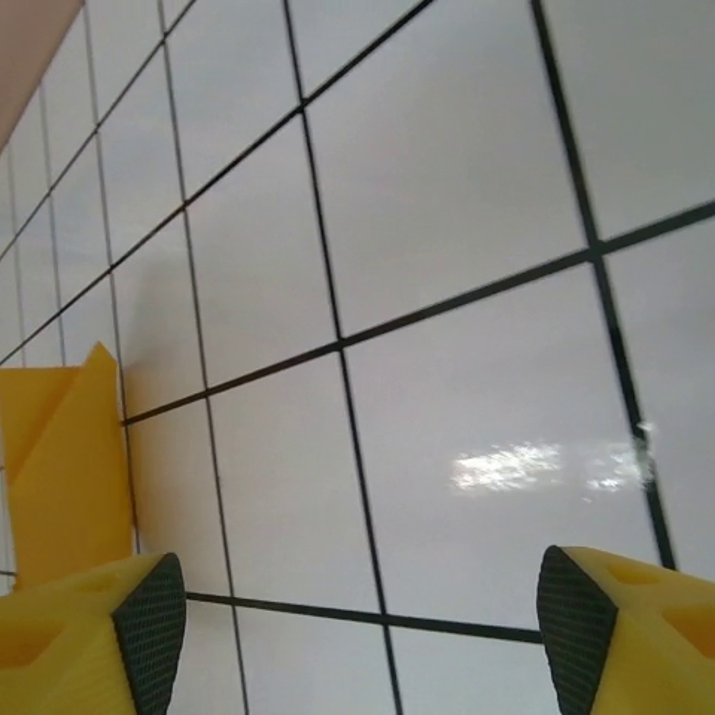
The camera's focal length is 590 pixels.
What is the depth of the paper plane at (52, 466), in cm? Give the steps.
Real span ≈ 6.9 cm
Endpoints: (5, 472), (125, 459)
Span in pixels = √((125 - 5)² + (472 - 459)²) = 121 px
Depth = focal length × real span / span in pixels = 590 × 6.9 / 121 = 33.6 cm
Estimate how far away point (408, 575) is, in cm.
19.9
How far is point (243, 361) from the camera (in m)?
0.269
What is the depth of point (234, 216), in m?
0.274
